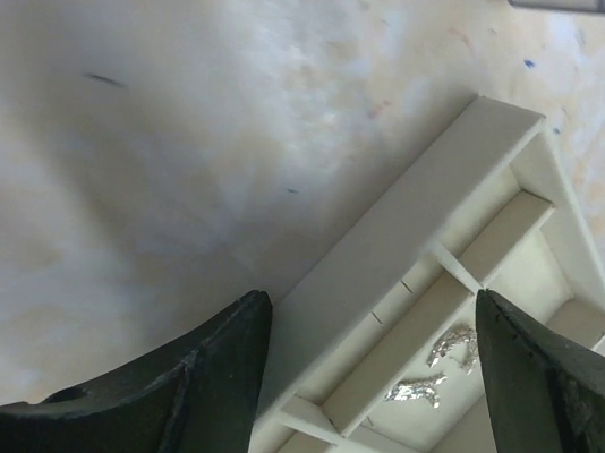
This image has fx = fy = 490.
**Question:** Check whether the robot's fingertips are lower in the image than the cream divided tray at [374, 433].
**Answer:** No

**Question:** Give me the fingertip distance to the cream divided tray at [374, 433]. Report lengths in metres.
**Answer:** Around 0.076 metres

